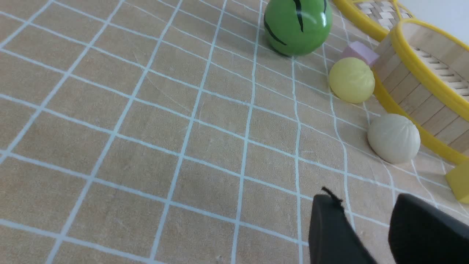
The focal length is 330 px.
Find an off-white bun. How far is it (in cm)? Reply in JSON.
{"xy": [393, 138], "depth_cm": 32.2}
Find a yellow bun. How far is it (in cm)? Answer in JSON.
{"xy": [352, 80], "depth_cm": 36.0}
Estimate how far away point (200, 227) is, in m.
0.206
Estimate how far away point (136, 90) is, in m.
0.256
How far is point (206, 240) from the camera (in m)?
0.203
